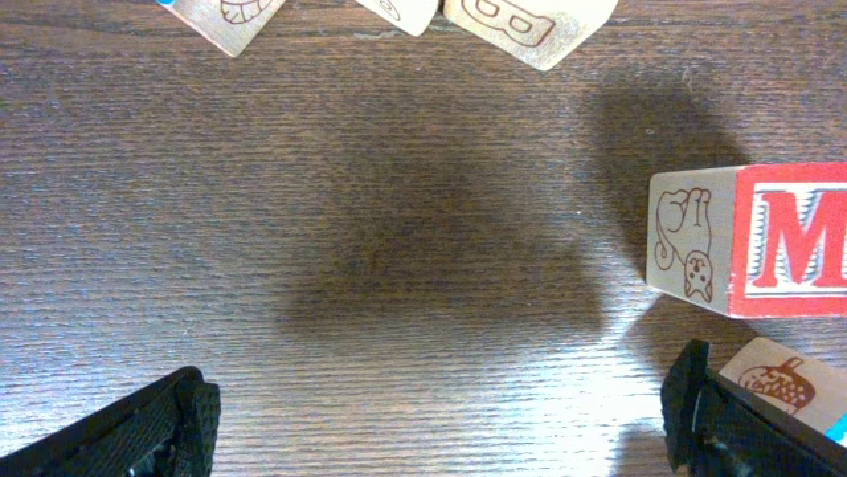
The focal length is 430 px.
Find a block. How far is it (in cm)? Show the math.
Pixel: (748, 220)
Endpoints: (747, 166), (747, 317)
Span in pixels = 317 - 166 = 151 px
Real span: about 3.0 cm
Depth = focal length * real span / span in pixels = 430 * 3.0 / 151 = 8.5 cm
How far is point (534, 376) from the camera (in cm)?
11.8
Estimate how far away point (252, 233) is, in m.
0.11
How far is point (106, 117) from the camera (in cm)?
10.7
